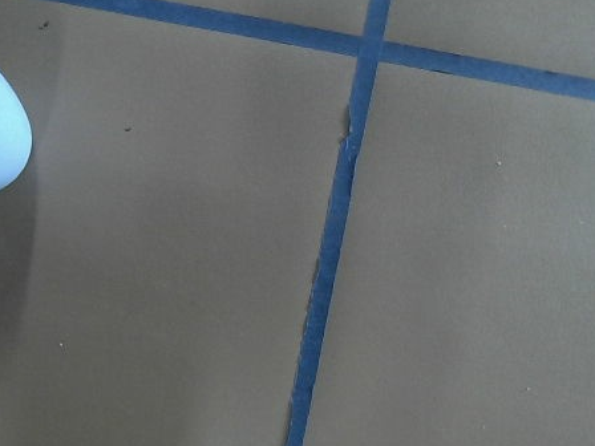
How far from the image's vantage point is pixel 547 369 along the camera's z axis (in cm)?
31.1

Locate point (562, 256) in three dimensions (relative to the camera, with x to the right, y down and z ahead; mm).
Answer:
(130, 17, 312)

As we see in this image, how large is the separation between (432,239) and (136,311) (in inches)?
5.94

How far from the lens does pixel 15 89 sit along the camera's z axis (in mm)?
297

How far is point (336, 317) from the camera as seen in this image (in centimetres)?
30.5

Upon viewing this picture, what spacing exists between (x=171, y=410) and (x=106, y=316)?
0.057 metres

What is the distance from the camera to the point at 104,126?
30.0 centimetres

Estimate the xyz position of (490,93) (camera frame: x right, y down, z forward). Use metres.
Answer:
(0.094, -0.063, 0.312)

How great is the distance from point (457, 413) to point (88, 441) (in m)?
0.185

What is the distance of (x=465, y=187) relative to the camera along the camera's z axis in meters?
0.310

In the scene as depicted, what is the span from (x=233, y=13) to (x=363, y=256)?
0.135 metres

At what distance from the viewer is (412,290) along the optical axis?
0.307 meters

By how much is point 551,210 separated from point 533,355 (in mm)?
72

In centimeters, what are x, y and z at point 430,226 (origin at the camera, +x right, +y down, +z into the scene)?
(6.5, 0.2, 30.9)

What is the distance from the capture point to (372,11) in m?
0.309

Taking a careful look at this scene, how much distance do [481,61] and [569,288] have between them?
120 millimetres

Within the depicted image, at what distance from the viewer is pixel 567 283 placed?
31.2cm

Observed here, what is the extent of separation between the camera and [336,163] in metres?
0.306
